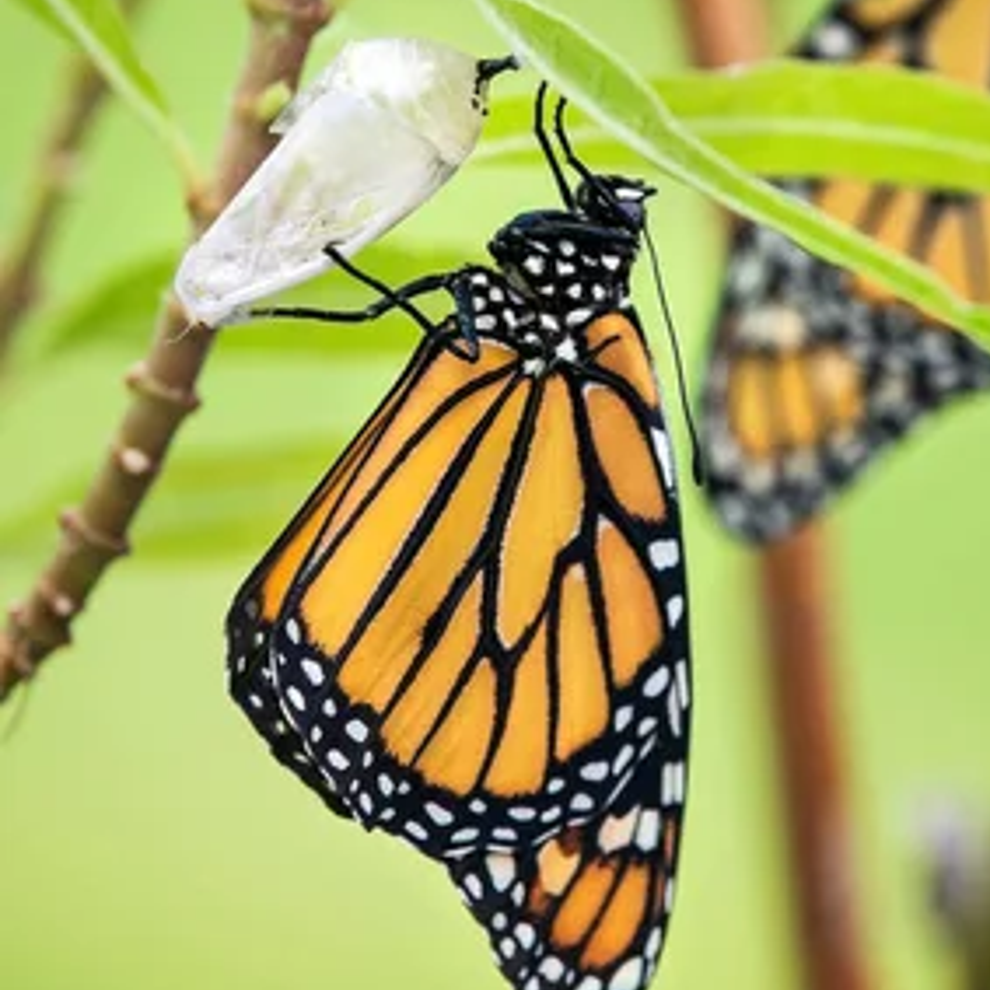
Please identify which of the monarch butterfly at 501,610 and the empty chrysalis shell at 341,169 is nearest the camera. The empty chrysalis shell.
